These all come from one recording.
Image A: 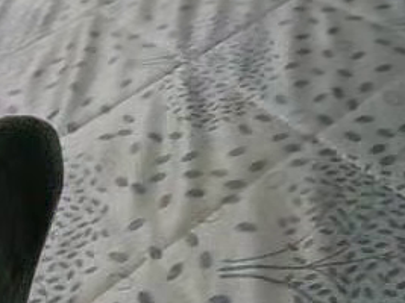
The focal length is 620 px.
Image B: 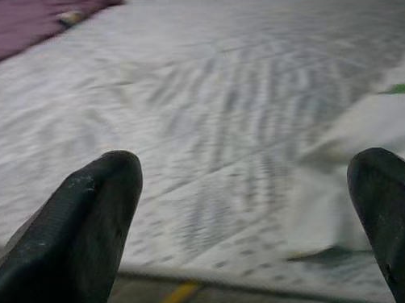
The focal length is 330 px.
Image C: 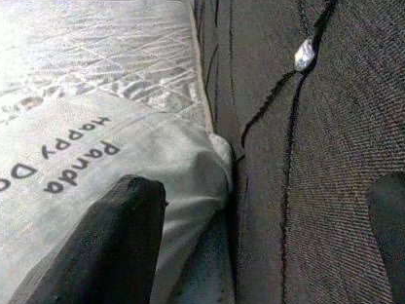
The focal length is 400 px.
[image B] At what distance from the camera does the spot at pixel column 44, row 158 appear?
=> about 490mm
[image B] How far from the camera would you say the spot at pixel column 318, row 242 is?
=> about 296mm
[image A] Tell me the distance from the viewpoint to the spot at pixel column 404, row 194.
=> about 262mm
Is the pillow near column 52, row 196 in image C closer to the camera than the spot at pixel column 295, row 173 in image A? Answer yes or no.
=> no
